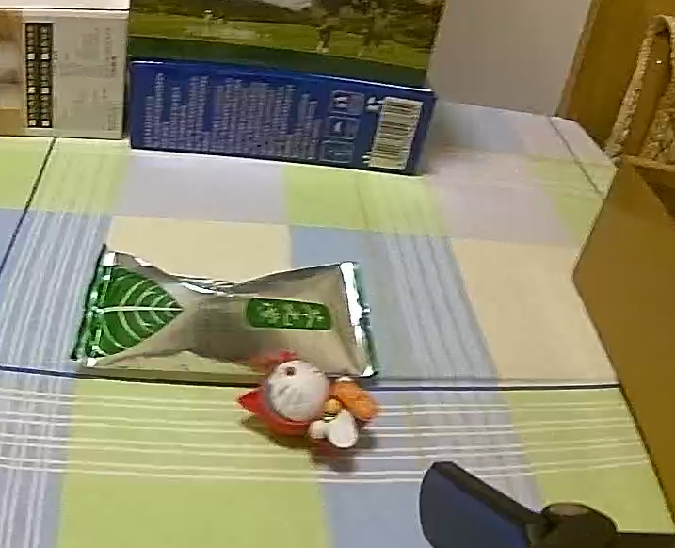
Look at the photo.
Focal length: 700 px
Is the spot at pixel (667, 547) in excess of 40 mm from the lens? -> yep
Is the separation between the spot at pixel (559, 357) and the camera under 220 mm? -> nope
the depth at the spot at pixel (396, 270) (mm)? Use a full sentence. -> The range from the camera to the spot at pixel (396, 270) is 561 mm.
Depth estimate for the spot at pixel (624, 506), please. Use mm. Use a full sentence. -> From where the picture was taken, the spot at pixel (624, 506) is about 424 mm away.
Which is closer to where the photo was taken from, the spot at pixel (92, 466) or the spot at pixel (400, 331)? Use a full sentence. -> In this photo, of the spot at pixel (92, 466) and the spot at pixel (400, 331), the one closer to the camera is the spot at pixel (92, 466).
